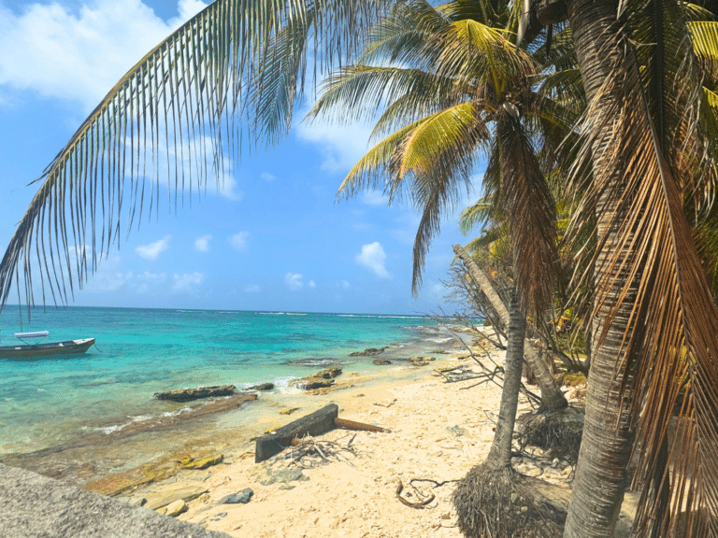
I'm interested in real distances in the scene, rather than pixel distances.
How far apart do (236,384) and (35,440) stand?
7681mm

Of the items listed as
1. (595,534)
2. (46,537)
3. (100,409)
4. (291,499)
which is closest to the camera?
(46,537)

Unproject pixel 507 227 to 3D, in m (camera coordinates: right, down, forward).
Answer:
(2.35, -0.67, 6.25)

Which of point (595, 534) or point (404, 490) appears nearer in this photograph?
point (595, 534)

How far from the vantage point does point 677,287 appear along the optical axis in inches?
71.0

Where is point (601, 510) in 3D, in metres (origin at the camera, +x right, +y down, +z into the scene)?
(1.72, 1.73, 2.83)

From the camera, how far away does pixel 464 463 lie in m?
6.77

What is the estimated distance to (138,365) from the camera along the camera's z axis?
22797 millimetres

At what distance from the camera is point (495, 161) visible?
19.4 feet

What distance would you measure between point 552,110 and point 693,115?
3091 mm

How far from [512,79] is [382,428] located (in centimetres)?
757

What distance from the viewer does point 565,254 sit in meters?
3.50

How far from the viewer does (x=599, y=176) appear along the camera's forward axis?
2.34 m

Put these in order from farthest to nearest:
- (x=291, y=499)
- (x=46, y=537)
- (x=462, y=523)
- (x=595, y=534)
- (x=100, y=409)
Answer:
(x=100, y=409) > (x=291, y=499) > (x=462, y=523) > (x=595, y=534) > (x=46, y=537)

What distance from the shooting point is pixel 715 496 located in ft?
5.32

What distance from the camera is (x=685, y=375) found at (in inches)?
72.5

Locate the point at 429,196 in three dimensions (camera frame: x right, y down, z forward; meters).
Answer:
(1.25, -1.31, 6.96)

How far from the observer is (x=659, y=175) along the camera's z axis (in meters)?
2.03

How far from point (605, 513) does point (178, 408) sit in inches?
509

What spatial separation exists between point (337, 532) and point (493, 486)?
209 centimetres

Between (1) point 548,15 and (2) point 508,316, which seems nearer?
(1) point 548,15

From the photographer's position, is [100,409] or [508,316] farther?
[100,409]

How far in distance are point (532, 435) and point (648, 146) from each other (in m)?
5.70
